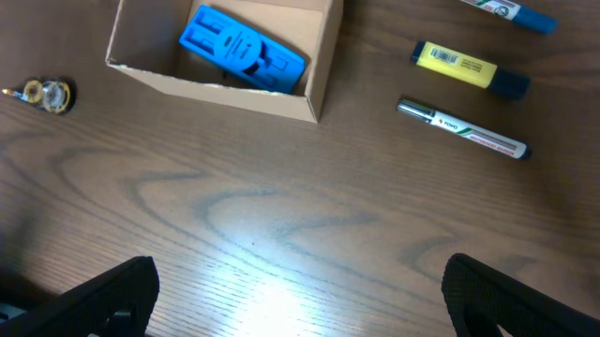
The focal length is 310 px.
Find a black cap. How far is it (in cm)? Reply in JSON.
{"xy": [509, 84], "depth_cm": 30.1}
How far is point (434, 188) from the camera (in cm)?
32.1
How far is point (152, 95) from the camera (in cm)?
37.1
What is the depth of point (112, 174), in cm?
37.1
